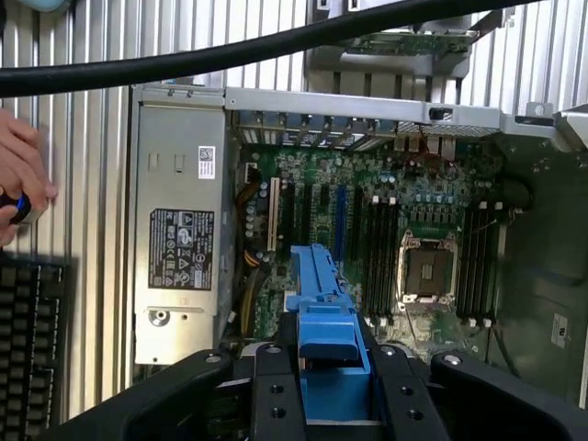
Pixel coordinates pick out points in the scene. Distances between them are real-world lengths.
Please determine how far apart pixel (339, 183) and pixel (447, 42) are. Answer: 193 millimetres
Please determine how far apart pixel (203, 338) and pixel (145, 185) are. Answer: 132 millimetres
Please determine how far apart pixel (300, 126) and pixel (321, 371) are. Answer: 256 millimetres
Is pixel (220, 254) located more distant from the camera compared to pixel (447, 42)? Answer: no
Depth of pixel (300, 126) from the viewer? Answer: 326 millimetres
